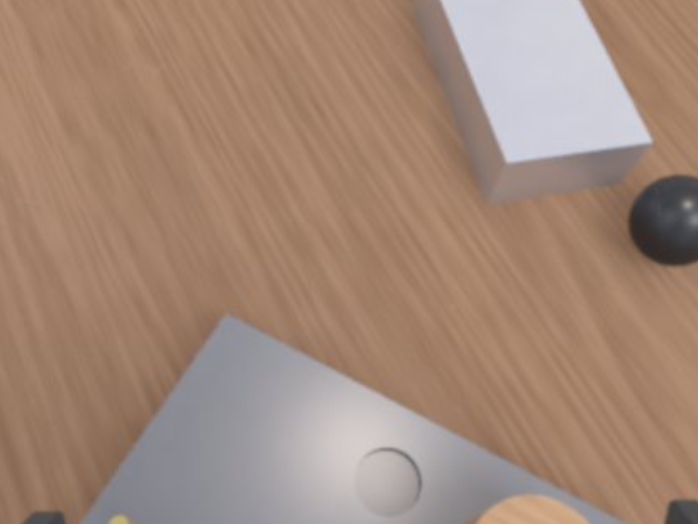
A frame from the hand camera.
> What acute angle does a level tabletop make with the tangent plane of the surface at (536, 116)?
0 deg.
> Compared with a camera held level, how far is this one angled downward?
61 deg.
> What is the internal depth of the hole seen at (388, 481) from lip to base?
0.5 centimetres.
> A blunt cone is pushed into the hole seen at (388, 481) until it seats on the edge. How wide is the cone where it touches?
2.4 centimetres.
